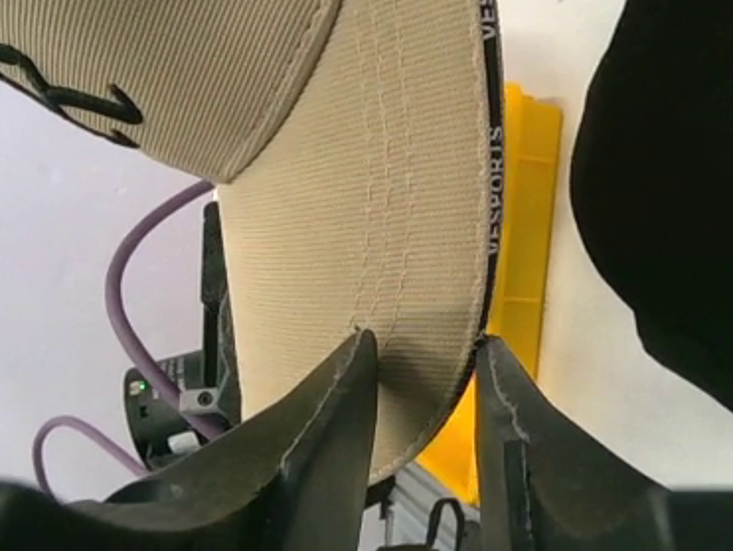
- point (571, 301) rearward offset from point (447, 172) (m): 0.517
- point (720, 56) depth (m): 0.184
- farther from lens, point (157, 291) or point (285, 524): point (157, 291)
